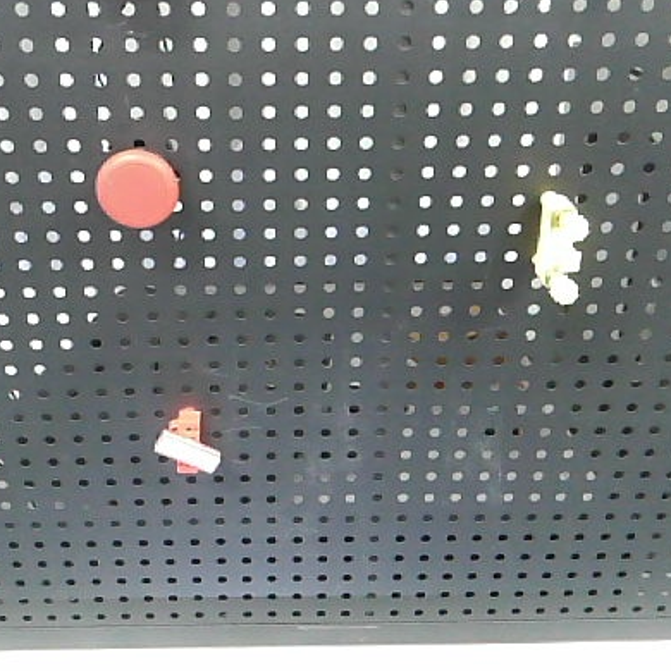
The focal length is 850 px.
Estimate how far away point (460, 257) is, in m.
0.442
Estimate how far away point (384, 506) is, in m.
0.514
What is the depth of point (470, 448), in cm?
49.5
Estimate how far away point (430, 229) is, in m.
0.435
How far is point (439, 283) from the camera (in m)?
0.447
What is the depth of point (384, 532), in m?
0.523
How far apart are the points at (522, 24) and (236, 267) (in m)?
0.182
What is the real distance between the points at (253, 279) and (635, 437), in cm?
24.5
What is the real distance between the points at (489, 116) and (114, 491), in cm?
29.9
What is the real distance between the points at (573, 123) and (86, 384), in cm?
29.0
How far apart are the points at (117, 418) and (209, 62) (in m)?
0.205
